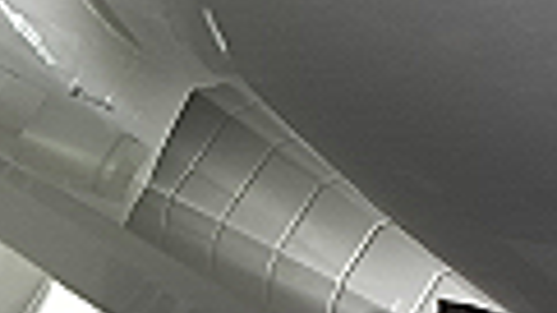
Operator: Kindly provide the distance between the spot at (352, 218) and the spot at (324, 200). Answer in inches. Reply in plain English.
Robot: The 3D distance between the spot at (352, 218) and the spot at (324, 200) comes to 1.5 inches.
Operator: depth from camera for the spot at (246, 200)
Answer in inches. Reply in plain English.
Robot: The estimated depth of the spot at (246, 200) from the camera is 20.0 inches.
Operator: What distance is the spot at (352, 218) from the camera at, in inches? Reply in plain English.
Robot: The distance from the camera to the spot at (352, 218) is 18.8 inches.
